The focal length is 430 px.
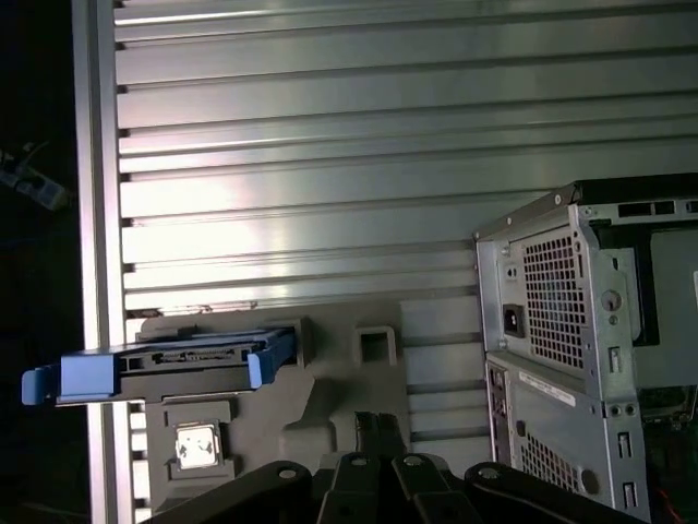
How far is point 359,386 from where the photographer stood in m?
0.359

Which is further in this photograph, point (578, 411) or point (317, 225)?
point (317, 225)

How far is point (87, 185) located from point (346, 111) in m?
0.234

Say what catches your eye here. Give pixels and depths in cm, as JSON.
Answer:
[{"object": "ribbed metal bench", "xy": [328, 164], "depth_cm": 37.5}, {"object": "disk", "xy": [176, 366], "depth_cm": 21.2}, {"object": "grey fixture plate", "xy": [339, 405], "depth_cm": 35.7}]

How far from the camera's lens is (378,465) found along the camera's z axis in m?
0.110

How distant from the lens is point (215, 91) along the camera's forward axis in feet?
1.241

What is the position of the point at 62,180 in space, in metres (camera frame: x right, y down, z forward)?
(-0.803, -0.244, 1.197)

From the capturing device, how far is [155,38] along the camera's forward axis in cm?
38.1

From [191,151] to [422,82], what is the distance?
0.212 meters

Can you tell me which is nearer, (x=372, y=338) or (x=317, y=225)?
(x=372, y=338)

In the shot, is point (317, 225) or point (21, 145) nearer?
point (317, 225)

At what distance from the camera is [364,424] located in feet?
0.479

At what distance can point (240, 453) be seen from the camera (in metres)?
0.354

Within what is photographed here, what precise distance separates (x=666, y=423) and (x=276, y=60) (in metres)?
0.444

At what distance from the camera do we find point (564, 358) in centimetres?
25.6

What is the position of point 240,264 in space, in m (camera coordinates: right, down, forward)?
(-0.093, -0.003, 0.371)

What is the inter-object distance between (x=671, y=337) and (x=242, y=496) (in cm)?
21.5

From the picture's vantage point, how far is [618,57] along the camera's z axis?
1.246 ft
